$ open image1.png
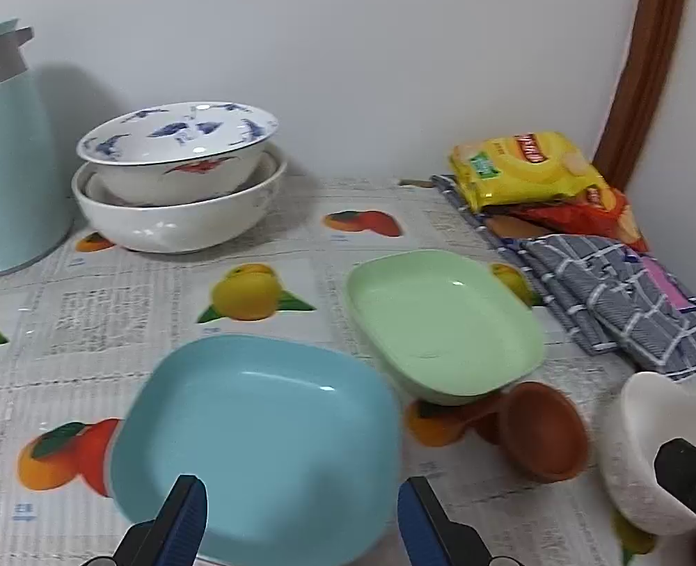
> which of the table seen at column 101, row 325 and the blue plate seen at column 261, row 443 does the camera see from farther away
Out of the table seen at column 101, row 325 and the blue plate seen at column 261, row 443, the one further from the camera is the table.
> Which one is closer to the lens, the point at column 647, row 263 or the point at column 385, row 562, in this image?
In the depth comparison of the point at column 647, row 263 and the point at column 385, row 562, the closer one is the point at column 385, row 562.
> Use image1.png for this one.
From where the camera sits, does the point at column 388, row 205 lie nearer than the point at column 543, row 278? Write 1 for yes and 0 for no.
0
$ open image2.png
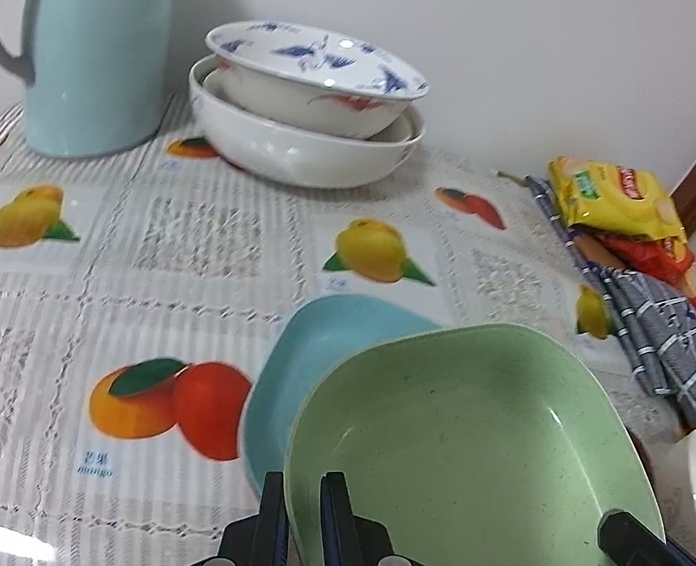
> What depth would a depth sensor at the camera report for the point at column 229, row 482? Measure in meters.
The depth of the point at column 229, row 482 is 0.171 m.
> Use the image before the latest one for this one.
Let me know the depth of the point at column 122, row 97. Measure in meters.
Relative to the camera, the point at column 122, row 97 sits at a depth of 0.396 m.
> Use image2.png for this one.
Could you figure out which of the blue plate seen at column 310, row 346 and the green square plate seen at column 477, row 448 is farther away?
For the blue plate seen at column 310, row 346 versus the green square plate seen at column 477, row 448, the deeper object is the blue plate.
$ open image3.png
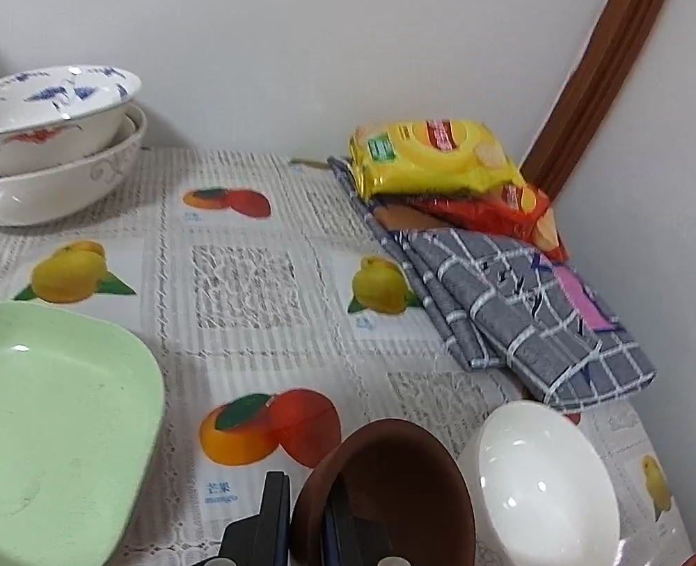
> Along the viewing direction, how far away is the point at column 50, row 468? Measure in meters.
The point at column 50, row 468 has a depth from the camera of 0.154 m.
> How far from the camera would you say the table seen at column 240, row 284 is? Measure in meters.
The range from the camera to the table seen at column 240, row 284 is 0.309 m.
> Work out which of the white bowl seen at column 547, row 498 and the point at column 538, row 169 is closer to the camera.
Between the white bowl seen at column 547, row 498 and the point at column 538, row 169, the one that comes first in depth is the white bowl seen at column 547, row 498.
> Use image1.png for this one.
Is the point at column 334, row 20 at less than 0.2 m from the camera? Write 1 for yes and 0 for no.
0
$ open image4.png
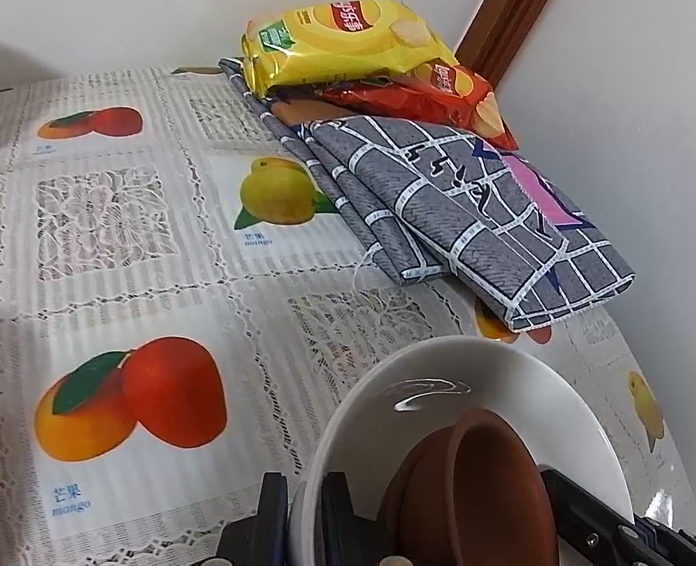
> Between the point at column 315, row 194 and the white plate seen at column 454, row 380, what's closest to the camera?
Looking at the point at column 315, row 194 and the white plate seen at column 454, row 380, the camera sits closer to the white plate seen at column 454, row 380.
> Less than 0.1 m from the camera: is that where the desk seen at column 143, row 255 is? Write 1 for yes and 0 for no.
0
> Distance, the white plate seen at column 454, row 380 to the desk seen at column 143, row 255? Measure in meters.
Taking depth into account, the white plate seen at column 454, row 380 and the desk seen at column 143, row 255 are 0.168 m apart.
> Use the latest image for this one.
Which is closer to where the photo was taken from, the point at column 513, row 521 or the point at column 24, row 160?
Comparing how far the point at column 513, row 521 and the point at column 24, row 160 are from the camera, the nearer is the point at column 513, row 521.
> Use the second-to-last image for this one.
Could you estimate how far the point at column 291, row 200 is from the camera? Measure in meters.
Along the camera's viewing axis, the point at column 291, row 200 is 0.426 m out.
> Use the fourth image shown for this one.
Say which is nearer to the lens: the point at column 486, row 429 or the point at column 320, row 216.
Of the point at column 486, row 429 and the point at column 320, row 216, the lower depth value goes to the point at column 486, row 429.
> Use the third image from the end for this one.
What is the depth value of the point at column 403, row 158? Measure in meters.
Along the camera's viewing axis, the point at column 403, row 158 is 0.319 m out.
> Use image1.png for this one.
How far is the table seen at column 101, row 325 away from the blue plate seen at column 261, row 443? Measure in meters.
The distance from the table seen at column 101, row 325 to the blue plate seen at column 261, row 443 is 0.160 m.
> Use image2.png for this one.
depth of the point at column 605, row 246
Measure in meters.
The point at column 605, row 246 appears at a camera distance of 0.493 m.
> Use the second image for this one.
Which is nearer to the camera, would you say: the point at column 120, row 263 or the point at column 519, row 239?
Of the point at column 120, row 263 and the point at column 519, row 239, the one in front from the camera's view is the point at column 120, row 263.
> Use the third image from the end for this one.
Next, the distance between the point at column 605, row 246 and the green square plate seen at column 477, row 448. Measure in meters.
As the crow flies, the point at column 605, row 246 to the green square plate seen at column 477, row 448 is 0.462 m.
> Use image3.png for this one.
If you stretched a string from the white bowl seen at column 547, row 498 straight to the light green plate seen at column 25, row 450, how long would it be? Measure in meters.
The estimated distance from the light green plate seen at column 25, row 450 to the white bowl seen at column 547, row 498 is 0.312 m.
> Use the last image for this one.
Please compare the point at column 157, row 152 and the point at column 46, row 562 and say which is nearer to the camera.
Measured from the camera, the closer of the point at column 157, row 152 and the point at column 46, row 562 is the point at column 46, row 562.
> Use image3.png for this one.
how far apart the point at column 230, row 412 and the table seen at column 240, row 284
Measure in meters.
The Euclidean distance from the point at column 230, row 412 to the table seen at column 240, row 284 measures 0.110 m.
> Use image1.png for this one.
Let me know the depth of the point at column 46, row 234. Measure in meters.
The point at column 46, row 234 sits 0.338 m from the camera.
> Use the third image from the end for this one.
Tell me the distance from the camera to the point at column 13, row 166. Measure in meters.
Looking through the camera, the point at column 13, row 166 is about 0.264 m away.
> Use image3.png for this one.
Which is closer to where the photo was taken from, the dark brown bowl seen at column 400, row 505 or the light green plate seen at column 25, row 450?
Between the dark brown bowl seen at column 400, row 505 and the light green plate seen at column 25, row 450, the one closer to the camera is the dark brown bowl.
